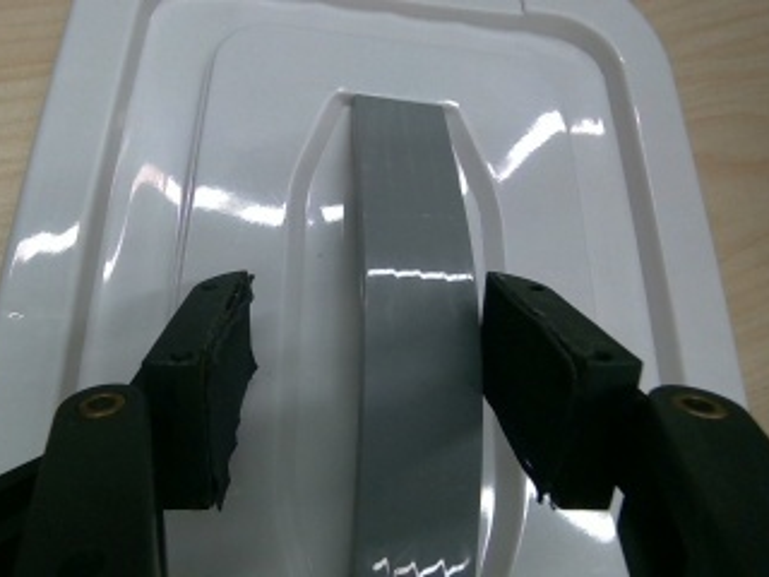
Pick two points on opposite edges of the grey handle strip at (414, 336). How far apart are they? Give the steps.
Real size ≈ 2.0 cm
Edge pixels: (367, 336), (478, 337)
Size in pixels = √((478 − 367)² + (337 − 336)²) = 111 px
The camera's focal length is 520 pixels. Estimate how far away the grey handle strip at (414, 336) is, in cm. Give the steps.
Distance from the camera = focal length × real size / size in pixels = 520 × 2.0 / 111 = 9.4 cm
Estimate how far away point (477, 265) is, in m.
0.141
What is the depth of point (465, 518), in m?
0.087
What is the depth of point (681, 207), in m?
0.155
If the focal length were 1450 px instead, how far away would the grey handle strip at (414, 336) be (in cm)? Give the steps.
Distance from the camera = focal length × real size / size in pixels = 1450 × 2.0 / 111 = 26.1 cm
